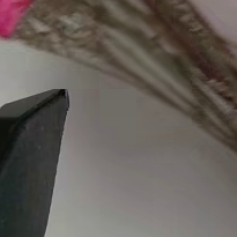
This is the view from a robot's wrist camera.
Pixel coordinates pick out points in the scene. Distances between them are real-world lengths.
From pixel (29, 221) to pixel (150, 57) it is 0.059 m.
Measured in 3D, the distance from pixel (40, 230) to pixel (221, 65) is 0.070 m.
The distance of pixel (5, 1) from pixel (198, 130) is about 0.065 m.
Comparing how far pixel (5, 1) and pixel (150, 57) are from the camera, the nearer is pixel (5, 1).
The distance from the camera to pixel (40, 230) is 0.089 m.
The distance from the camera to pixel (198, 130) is 0.130 m.
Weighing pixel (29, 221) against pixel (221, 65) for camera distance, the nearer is pixel (29, 221).
